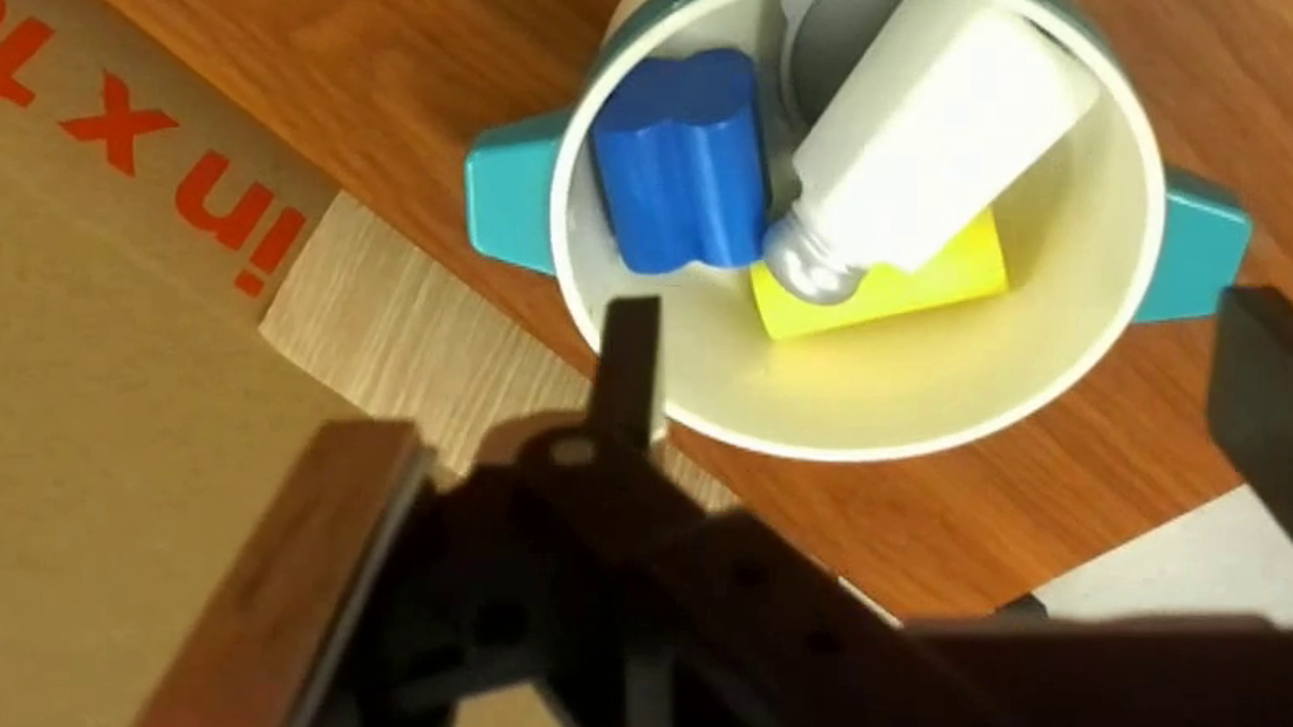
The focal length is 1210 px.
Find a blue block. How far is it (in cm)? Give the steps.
Pixel: (676, 126)
Edge pixels: (668, 59), (688, 262)
Size in the image = sqrt((688 - 668)^2 + (262 - 59)^2) = 204 px
Actual size: about 4.8 cm
Depth = focal length * actual size / size in the image = 1210 * 4.8 / 204 = 28.5 cm
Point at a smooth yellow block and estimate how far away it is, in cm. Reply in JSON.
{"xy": [964, 275], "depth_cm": 29.2}
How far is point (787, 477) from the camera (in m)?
0.38
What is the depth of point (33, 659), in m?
0.25
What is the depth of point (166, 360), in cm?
30.0
